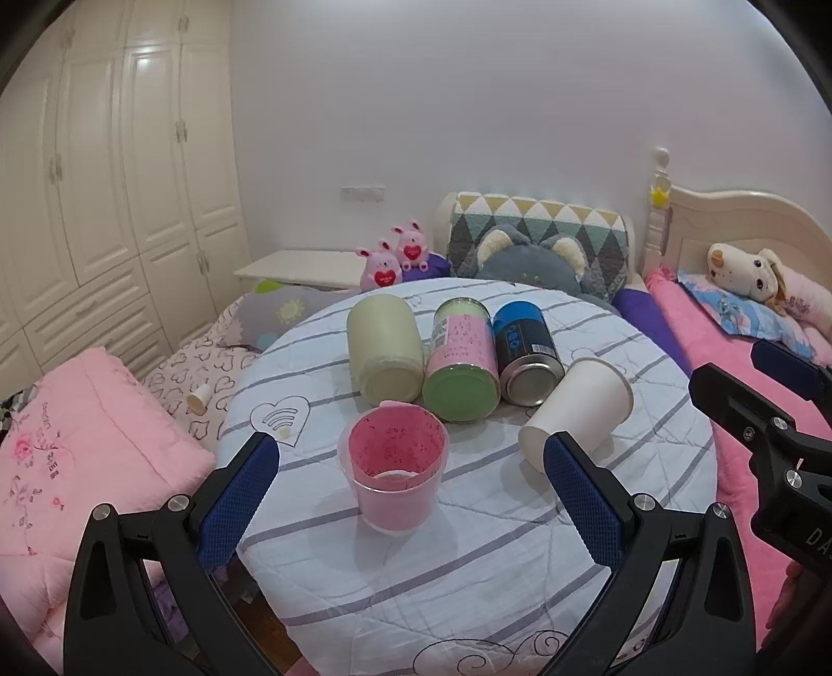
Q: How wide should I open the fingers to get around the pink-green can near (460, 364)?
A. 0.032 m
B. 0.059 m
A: B
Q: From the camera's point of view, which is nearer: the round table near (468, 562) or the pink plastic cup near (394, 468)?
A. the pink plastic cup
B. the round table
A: B
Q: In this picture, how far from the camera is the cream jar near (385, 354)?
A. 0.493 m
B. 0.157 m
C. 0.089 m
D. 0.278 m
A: D
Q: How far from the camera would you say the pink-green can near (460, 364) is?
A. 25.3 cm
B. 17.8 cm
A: A
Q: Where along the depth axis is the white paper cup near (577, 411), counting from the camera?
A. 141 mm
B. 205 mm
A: B
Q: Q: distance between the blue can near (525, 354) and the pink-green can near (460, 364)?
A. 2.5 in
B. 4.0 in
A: A
